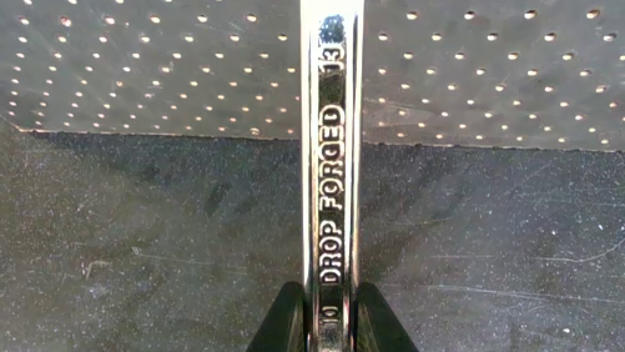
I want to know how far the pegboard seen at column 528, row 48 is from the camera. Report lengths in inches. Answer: I'd estimate 7.7 inches.
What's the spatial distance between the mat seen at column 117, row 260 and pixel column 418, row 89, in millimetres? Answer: About 236 millimetres.
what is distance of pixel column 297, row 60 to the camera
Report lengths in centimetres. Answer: Maybe 22.4 centimetres.
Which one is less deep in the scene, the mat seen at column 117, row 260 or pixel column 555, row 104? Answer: Pixel column 555, row 104 is closer.
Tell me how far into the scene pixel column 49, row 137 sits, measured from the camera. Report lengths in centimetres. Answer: 34.1 centimetres or so.
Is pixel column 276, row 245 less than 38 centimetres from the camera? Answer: yes
